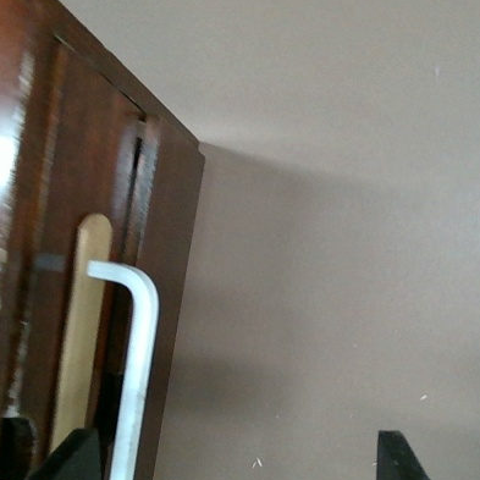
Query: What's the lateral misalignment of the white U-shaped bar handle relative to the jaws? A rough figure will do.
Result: 5 centimeters left
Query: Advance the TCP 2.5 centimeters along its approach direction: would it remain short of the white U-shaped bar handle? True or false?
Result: true
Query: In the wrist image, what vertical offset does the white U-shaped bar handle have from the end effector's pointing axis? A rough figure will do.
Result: 5 centimeters up
